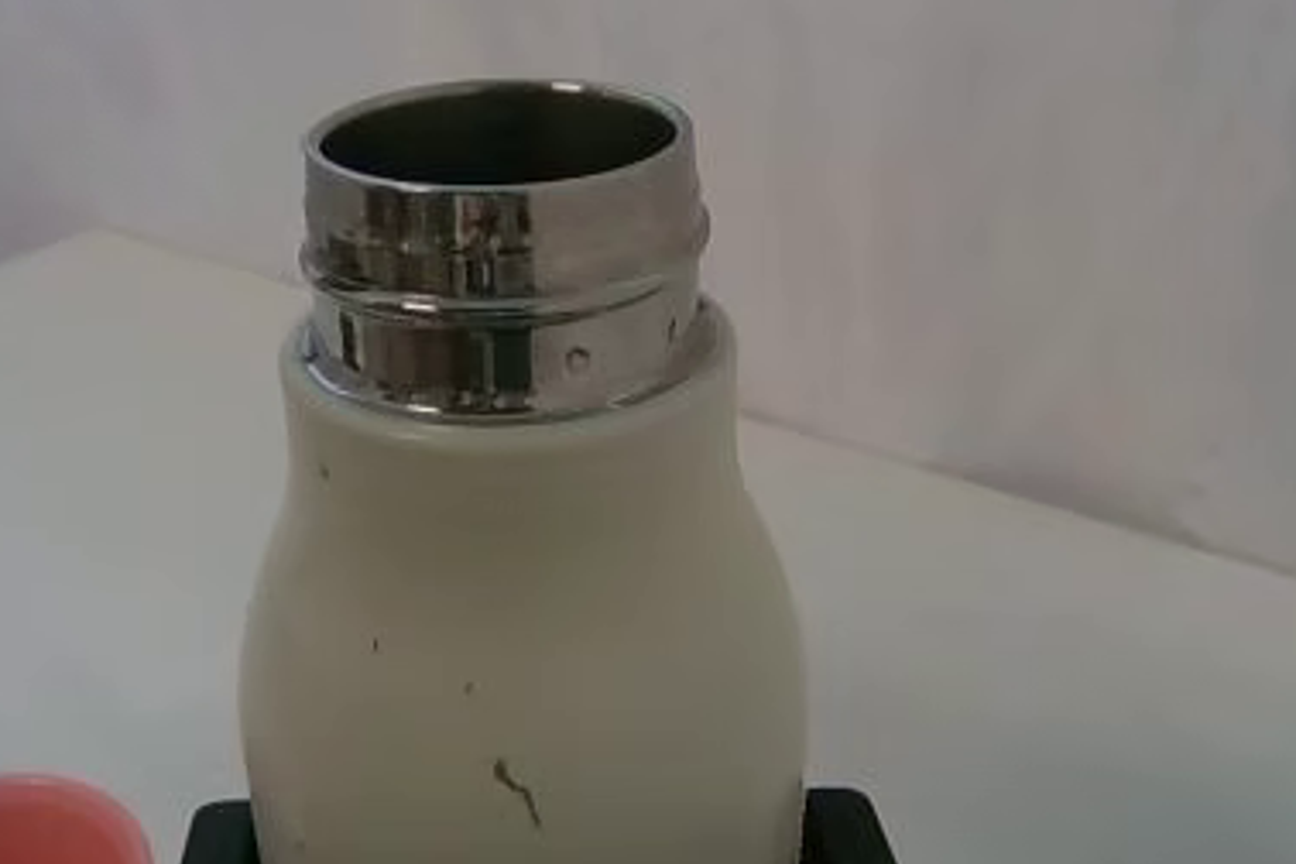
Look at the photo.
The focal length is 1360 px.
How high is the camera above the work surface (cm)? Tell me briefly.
The camera is 26.2 cm above the work surface.
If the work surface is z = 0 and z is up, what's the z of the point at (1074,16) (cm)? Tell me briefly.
Relative to the work surface, the height of the point at (1074,16) is 17.2 cm.
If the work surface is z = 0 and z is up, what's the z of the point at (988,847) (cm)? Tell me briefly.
Measured up from the work surface, the point at (988,847) is at 0.0 cm.
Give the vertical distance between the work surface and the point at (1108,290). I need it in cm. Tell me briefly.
Relative to the work surface, the height of the point at (1108,290) is 8.8 cm.
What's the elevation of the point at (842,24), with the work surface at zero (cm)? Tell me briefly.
The point at (842,24) is 16.3 cm above the work surface.
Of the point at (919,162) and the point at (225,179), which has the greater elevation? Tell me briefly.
The one that's higher is the point at (919,162).
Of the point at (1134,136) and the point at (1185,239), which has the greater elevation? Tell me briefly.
Of the point at (1134,136) and the point at (1185,239), the point at (1134,136) is higher.
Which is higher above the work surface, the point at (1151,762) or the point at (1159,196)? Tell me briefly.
Of the point at (1151,762) and the point at (1159,196), the point at (1159,196) is higher.
